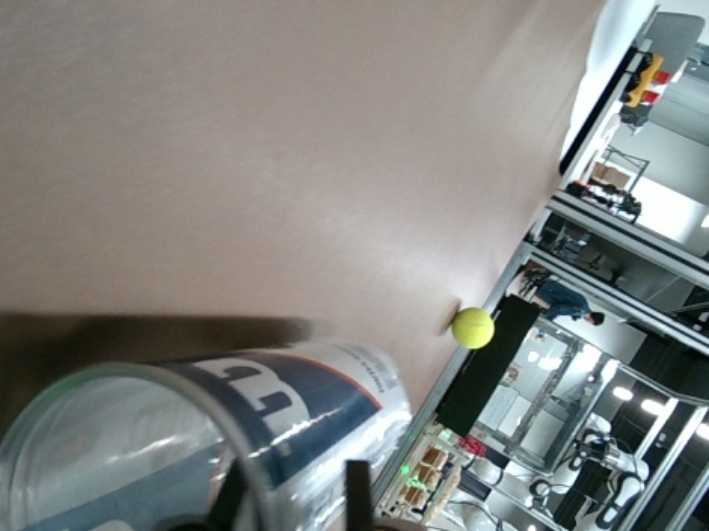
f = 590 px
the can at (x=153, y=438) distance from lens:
7.4 inches
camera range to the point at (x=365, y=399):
8.0 inches
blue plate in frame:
no
